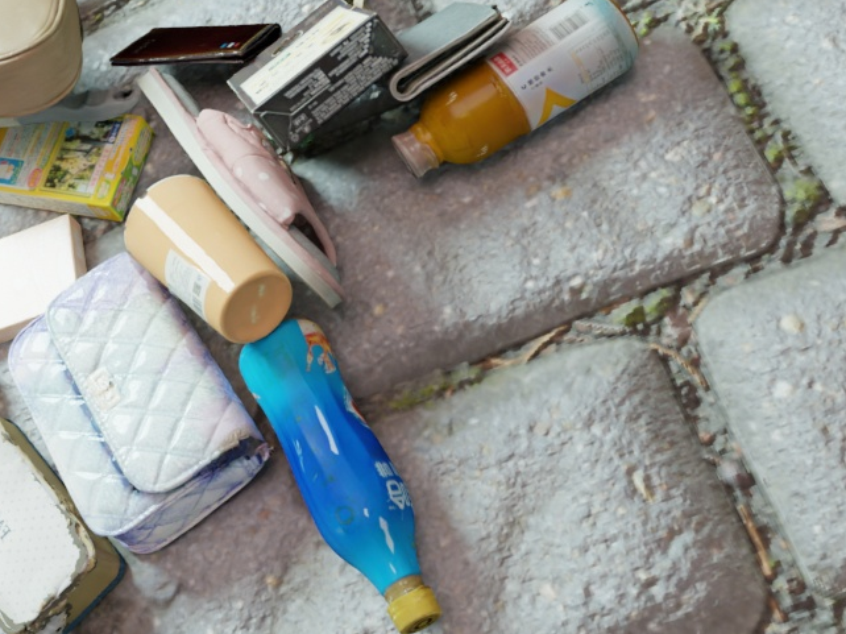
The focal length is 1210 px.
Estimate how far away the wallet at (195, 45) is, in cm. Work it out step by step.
Opposite edges: (124, 48), (274, 42)
Physical size ≈ 12.6 cm
Size in pixels = √((274 − 124)² + (48 − 42)²) = 150 px
Distance from the camera = focal length × physical size ÷ size in pixels = 1210 × 12.6 ÷ 150 = 101.6 cm
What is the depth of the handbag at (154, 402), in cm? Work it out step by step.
Opposite edges: (59, 293), (202, 520)
Physical size ≈ 19.4 cm
Size in pixels = √((202 − 59)² + (520 − 293)²) = 268 px
Distance from the camera = focal length × physical size ÷ size in pixels = 1210 × 19.4 ÷ 268 = 87.6 cm
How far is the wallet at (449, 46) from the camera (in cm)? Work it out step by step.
Opposite edges: (389, 92), (505, 16)
Physical size ≈ 10.6 cm
Size in pixels = √((505 − 389)² + (92 − 16)²) = 139 px
Distance from the camera = focal length × physical size ÷ size in pixels = 1210 × 10.6 ÷ 139 = 92.3 cm
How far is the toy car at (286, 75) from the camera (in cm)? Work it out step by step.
Opposite edges: (304, 35), (279, 151)
Physical size ≈ 9.6 cm
Size in pixels = √((304 − 279)² + (151 − 35)²) = 119 px
Distance from the camera = focal length × physical size ÷ size in pixels = 1210 × 9.6 ÷ 119 = 97.6 cm
